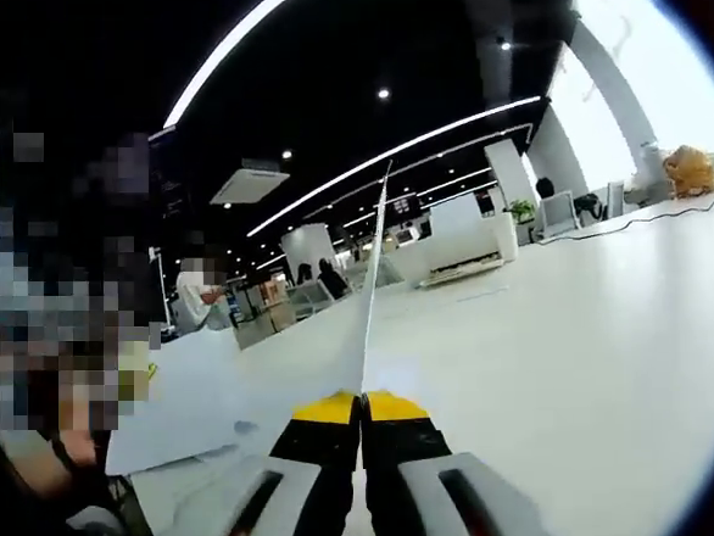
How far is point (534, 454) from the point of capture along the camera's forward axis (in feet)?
0.287

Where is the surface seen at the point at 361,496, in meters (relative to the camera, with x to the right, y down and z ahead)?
(0.002, 0.133, 0.106)

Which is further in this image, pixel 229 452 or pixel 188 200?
pixel 188 200

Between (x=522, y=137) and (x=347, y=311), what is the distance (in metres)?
5.987

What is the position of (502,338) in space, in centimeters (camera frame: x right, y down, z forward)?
(17.1, 8.1, 25.9)

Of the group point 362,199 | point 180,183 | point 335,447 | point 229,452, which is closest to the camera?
point 335,447

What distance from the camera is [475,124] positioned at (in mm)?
3894

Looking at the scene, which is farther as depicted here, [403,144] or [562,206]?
[403,144]

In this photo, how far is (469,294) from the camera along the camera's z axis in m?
0.512

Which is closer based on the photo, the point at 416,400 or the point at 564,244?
the point at 416,400

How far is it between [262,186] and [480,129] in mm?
4141

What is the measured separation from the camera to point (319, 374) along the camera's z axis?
35.8cm

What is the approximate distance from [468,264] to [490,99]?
148.74 inches

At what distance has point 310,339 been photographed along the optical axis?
2.055 feet

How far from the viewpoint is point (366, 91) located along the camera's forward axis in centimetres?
248.8

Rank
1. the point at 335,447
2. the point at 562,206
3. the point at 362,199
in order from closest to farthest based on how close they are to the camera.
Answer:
the point at 335,447, the point at 562,206, the point at 362,199

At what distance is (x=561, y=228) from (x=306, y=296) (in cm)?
323.9

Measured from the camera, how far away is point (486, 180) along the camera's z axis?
16.465 ft

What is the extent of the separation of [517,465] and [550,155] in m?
5.810

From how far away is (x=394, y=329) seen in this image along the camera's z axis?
1.541ft

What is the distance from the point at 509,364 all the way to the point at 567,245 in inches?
24.44

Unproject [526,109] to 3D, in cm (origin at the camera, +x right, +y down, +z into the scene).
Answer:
(307.4, -294.8, 324.3)

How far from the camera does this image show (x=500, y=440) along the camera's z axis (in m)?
0.114
